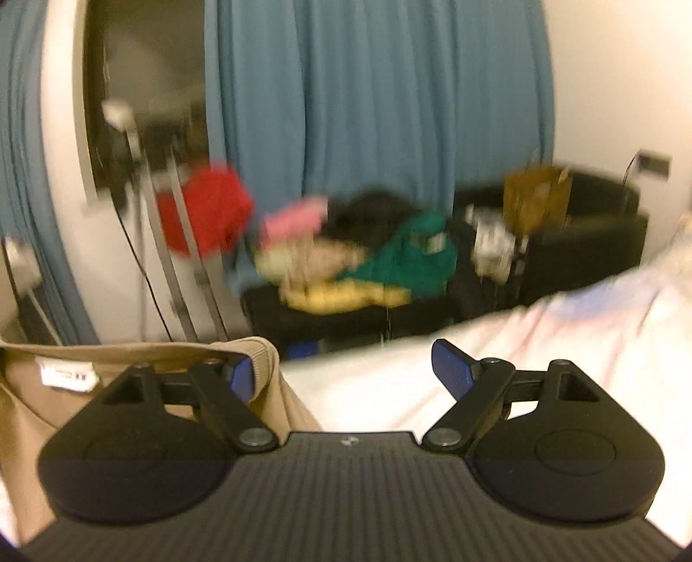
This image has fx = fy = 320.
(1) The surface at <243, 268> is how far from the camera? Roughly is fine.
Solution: The surface at <243, 268> sits 113 centimetres from the camera.
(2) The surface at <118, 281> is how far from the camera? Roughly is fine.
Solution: The surface at <118, 281> sits 126 centimetres from the camera.
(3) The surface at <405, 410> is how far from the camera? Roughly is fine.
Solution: The surface at <405, 410> sits 33 centimetres from the camera.
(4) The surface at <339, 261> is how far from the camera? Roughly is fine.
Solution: The surface at <339, 261> sits 96 centimetres from the camera.
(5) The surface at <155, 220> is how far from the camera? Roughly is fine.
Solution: The surface at <155, 220> sits 70 centimetres from the camera.
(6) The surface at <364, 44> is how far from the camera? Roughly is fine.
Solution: The surface at <364, 44> sits 104 centimetres from the camera.
